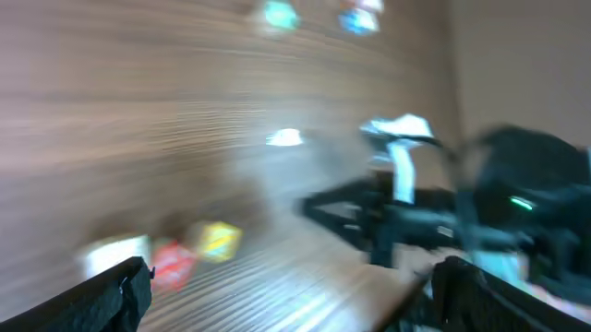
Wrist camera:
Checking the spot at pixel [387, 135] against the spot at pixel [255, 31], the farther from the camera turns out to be the spot at pixel [255, 31].
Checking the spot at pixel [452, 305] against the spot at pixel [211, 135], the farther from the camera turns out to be the spot at pixel [211, 135].
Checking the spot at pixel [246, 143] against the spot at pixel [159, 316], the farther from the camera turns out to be the spot at pixel [246, 143].
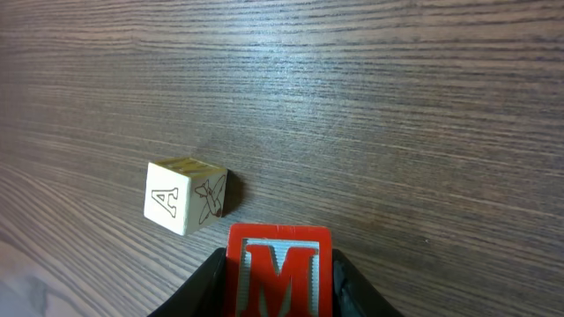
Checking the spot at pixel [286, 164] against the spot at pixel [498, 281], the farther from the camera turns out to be the spot at pixel [286, 164].
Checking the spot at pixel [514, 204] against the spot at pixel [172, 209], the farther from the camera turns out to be the spot at pixel [172, 209].
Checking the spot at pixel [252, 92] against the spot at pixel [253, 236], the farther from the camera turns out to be the spot at pixel [252, 92].
